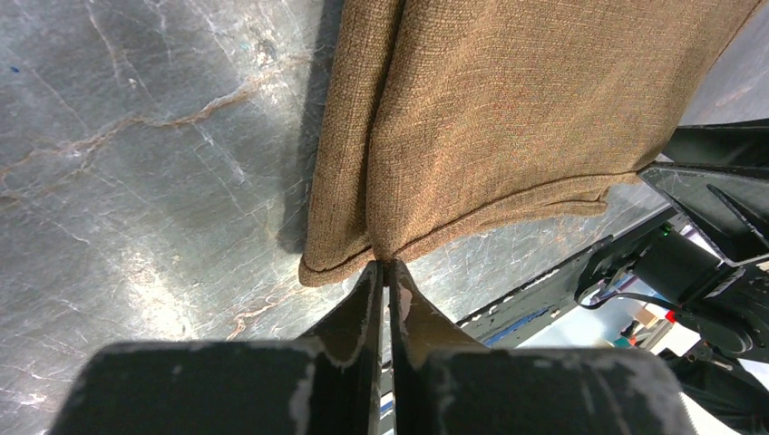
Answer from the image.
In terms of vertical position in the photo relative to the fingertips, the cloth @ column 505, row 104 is further up.
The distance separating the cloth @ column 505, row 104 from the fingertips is 3.3 inches.
